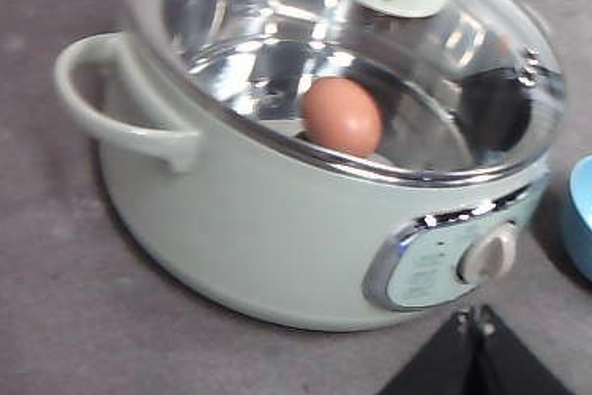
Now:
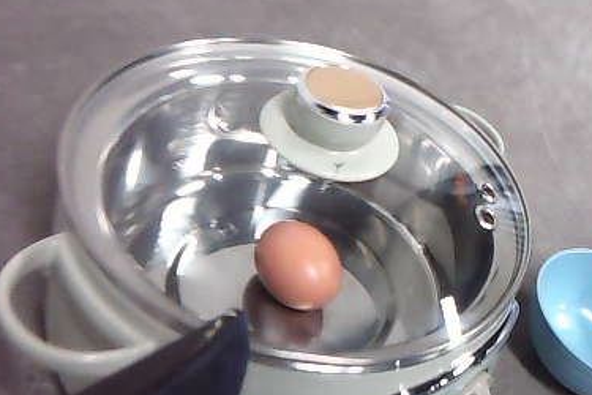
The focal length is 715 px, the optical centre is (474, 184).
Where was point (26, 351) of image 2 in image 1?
[79, 118]
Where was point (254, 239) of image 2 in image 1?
[301, 102]
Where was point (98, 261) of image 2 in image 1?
[153, 52]
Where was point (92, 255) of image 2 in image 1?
[148, 47]
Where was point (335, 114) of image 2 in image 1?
out of view
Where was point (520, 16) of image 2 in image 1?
out of view
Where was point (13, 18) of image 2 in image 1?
out of view
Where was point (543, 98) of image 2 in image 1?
out of view
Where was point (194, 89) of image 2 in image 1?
out of view
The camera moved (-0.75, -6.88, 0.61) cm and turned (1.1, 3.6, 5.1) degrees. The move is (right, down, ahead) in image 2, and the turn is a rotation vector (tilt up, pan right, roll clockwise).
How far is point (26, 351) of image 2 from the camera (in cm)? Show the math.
Same point in image 1: (79, 118)
Lens distortion: small
Corrected for the turn = (79, 118) rotated by (-1.1, -3.6, -5.1) degrees = (15, 168)
Shift in y = 168 − 351 = -183 px
Pixels from centre = 168 − 184 = -16 px
Depth = (focal length × move down − pixels from centre × move ahead) ÷ shift = (715 × (-6.88) − (-16) × 0.61) ÷ (-183) = (-4919.2 − (-9.76)) ÷ (-183) = -4909.44 ÷ (-183) = 26.8 cm
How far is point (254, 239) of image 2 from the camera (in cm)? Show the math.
Same point in image 1: (301, 102)
Lens distortion: small
Corrected for the turn = (301, 102) rotated by (-1.1, -3.6, -5.1) degrees = (247, 132)
Shift in y = 132 − 239 = -107 px
Pixels from centre = 132 − 184 = -52 px
Depth = (focal length × move down − pixels from centre × move ahead) ÷ shift = (715 × (-6.88) − (-52) × 0.61) ÷ (-107) = (-4919.2 − (-31.72)) ÷ (-107) = -4887.48 ÷ (-107) = 45.7 cm
